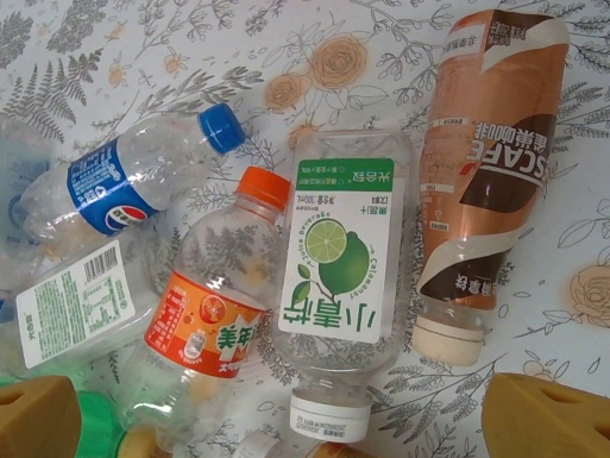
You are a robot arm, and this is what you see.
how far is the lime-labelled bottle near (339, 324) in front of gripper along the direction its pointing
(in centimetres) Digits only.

11.5

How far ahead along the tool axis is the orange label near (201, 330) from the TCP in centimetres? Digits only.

12.4

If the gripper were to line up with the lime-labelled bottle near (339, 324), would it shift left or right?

right

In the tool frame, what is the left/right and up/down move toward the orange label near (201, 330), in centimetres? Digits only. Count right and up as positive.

[-4.0, -8.2]

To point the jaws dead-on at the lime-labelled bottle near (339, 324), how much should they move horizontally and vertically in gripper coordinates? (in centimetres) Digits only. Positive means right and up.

[2.9, -7.1]

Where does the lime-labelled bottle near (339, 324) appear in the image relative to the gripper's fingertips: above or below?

above

